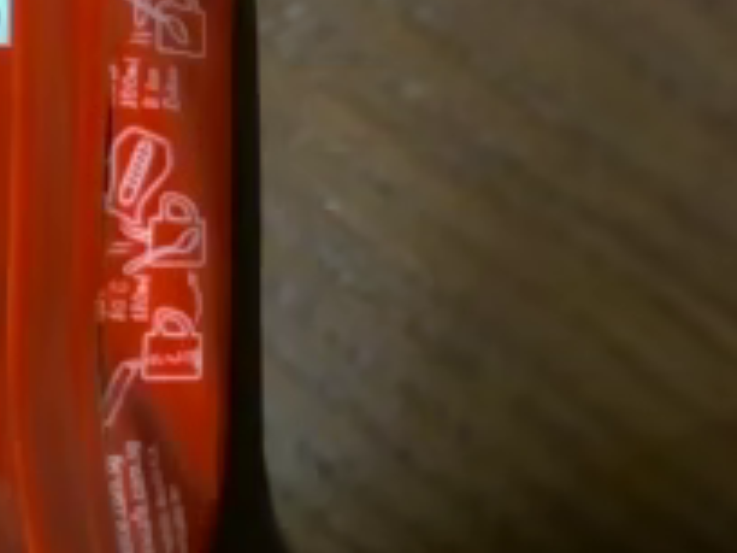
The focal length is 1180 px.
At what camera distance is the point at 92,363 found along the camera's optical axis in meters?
0.081

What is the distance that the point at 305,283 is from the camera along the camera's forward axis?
0.093 meters

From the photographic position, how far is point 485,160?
0.305 ft

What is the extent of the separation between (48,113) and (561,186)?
38 mm

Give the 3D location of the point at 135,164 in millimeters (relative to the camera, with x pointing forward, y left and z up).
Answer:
(84, 17, 8)

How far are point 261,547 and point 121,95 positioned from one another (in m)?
0.037

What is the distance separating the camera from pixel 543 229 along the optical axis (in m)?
0.093

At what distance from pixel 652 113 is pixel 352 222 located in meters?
0.022

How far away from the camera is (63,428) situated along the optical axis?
0.079 metres

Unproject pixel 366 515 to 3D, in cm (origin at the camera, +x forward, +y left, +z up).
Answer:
(9.3, 0.0, -1.9)

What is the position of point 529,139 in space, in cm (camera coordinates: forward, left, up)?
(9.3, -1.1, 1.0)

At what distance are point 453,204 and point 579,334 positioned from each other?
13mm

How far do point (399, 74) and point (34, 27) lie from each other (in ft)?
0.091

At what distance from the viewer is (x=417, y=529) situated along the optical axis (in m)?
0.093

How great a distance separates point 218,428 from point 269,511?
1.0 centimetres

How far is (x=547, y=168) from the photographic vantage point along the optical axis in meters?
0.093

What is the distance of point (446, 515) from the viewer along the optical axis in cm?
9.3

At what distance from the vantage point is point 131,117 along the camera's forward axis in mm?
84
